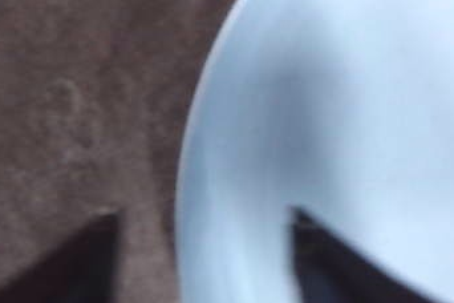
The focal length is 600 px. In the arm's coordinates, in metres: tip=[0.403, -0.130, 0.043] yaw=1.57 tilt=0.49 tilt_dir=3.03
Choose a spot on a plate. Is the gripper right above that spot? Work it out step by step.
Plate: at (409, 79)
Where the gripper would land: (202, 224)
Offset right in the image ~ 0.058 m
Offset up in the image ~ 0.037 m
Image right, in the arm's axes = (cos(yaw), sin(yaw)) = (cos(1.57), sin(1.57)) = (0.001, 1.000)
Image up, in the arm's axes = (-sin(yaw), cos(yaw)) = (-1.000, 0.001)
Move = offset right * image right + offset up * image up = 0.058 * (0.001, 1.000) + 0.037 * (-1.000, 0.001) = (-0.037, 0.058) m
New position = tip + move = (0.403, -0.130) + (-0.037, 0.058) = (0.366, -0.072) m
Length of the move = sqrt((-0.037)**2 + 0.058**2) = 0.069 m
Lined up (within 0.02 m)? 0.069 >= 0.02, so no
